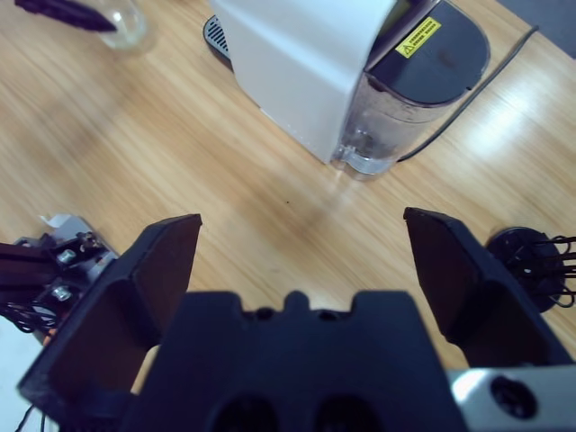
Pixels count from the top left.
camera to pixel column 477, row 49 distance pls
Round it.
about 21 centimetres

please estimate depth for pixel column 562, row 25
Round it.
about 136 centimetres

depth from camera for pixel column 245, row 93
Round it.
about 38 centimetres

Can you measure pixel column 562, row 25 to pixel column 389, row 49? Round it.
about 206 centimetres

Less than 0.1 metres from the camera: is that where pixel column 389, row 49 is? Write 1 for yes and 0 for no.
0

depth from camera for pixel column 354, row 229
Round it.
about 35 centimetres

